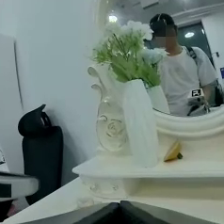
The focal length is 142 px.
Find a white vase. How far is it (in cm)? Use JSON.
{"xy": [140, 123], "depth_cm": 32.4}
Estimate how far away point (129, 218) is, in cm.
9.0
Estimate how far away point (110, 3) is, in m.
0.395
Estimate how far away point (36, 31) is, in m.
0.789
